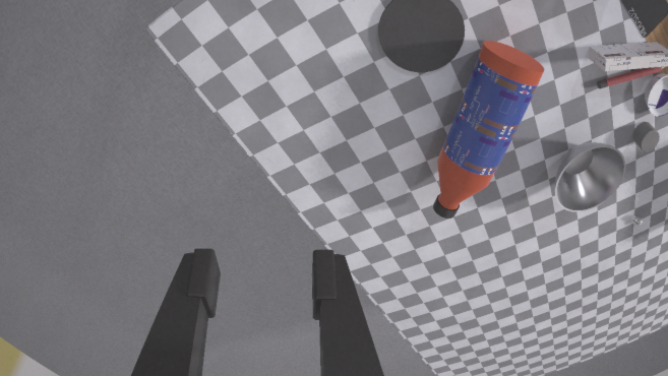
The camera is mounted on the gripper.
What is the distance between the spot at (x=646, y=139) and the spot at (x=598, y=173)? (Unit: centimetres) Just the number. 8
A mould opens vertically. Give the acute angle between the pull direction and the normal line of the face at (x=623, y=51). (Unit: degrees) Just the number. 90
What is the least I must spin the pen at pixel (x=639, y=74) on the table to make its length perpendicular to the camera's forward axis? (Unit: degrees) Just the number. 22
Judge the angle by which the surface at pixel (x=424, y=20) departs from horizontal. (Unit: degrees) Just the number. 0
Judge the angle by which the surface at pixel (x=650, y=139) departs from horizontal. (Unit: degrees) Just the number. 1
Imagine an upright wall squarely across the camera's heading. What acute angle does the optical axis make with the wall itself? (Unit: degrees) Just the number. 40
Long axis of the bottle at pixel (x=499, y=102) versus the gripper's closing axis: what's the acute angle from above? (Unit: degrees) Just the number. 82
